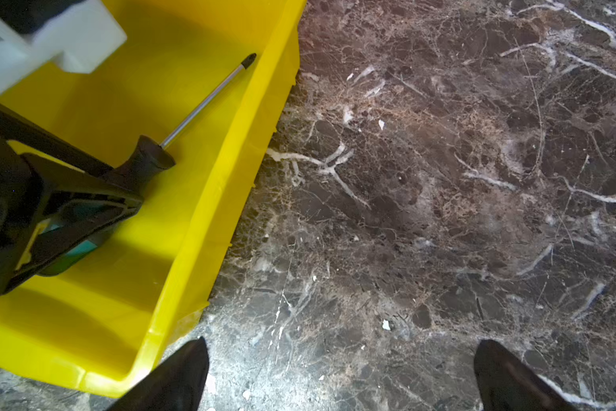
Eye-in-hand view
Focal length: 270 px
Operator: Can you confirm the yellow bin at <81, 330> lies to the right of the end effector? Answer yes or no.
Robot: No
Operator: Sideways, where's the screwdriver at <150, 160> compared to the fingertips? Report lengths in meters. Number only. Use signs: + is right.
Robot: -0.13
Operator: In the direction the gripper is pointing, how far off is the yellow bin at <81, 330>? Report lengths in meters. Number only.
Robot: 0.04
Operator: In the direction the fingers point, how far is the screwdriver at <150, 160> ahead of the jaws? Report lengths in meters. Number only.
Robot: 0.11
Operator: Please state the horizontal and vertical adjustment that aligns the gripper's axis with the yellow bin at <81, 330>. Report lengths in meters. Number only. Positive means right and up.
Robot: [-0.14, -0.04]
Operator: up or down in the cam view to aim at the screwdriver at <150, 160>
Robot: up
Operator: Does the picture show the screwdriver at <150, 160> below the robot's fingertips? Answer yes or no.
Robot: No
